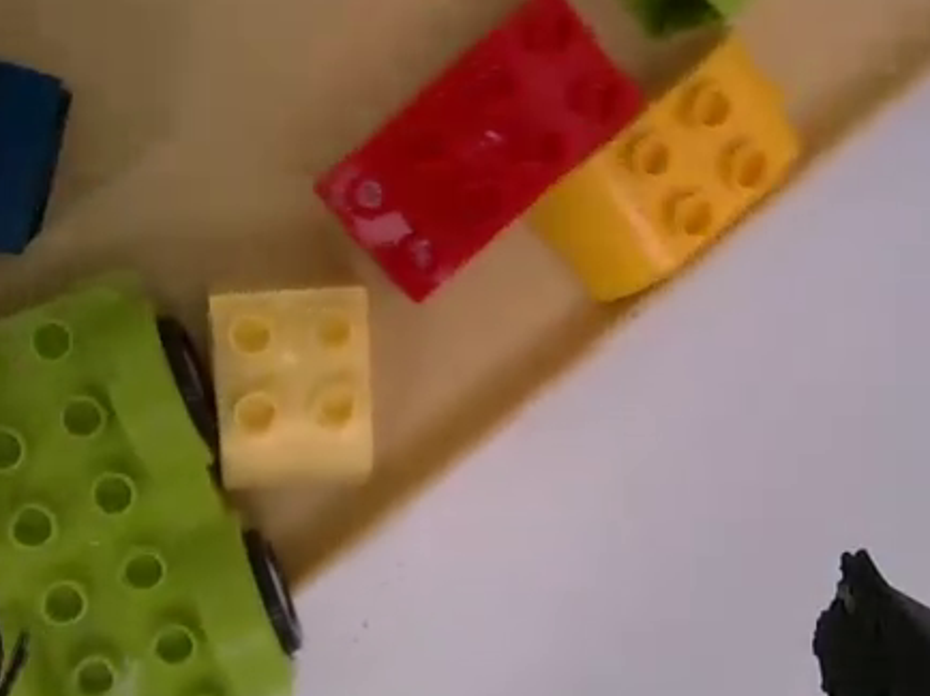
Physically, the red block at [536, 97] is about 6 centimeters in length.
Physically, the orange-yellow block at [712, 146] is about 6 centimeters in length.
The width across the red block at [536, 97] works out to 3 centimeters.
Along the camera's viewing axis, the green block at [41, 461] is 16 centimeters out.
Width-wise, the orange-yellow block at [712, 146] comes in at 3 centimeters.
